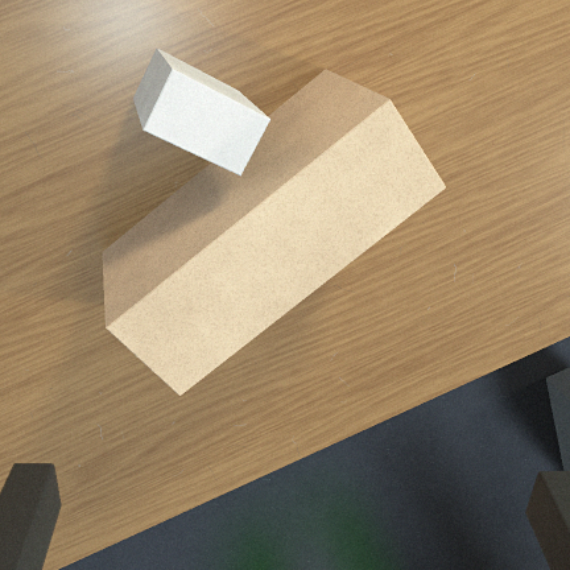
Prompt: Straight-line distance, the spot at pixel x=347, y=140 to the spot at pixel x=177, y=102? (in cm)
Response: 10.7 centimetres

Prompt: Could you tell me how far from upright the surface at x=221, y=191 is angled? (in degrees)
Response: 0°

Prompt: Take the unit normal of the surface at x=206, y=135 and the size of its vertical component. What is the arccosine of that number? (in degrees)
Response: 0°

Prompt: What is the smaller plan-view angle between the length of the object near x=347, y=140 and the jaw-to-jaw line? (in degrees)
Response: 38°

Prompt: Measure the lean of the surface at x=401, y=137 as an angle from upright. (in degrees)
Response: 90°

